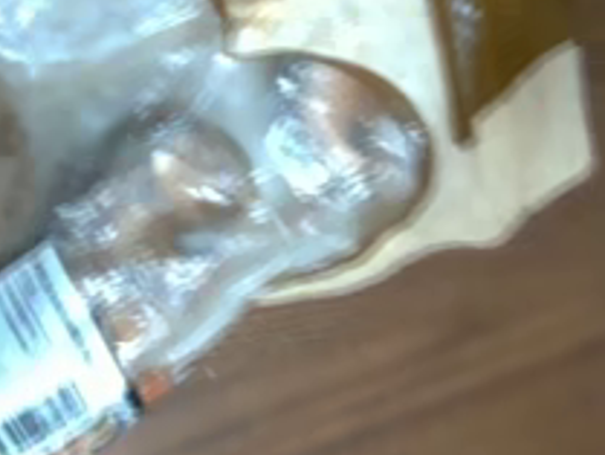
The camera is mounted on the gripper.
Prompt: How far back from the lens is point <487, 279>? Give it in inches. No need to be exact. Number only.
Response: 12

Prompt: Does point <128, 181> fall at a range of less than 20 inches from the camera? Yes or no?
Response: yes

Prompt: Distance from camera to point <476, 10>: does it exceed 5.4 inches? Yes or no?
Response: yes

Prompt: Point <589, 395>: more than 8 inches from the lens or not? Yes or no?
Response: yes

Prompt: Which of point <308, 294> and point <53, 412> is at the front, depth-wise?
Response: point <53, 412>

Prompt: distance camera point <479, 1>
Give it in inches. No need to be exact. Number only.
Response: 10

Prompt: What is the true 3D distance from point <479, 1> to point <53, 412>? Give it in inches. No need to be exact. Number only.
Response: 6

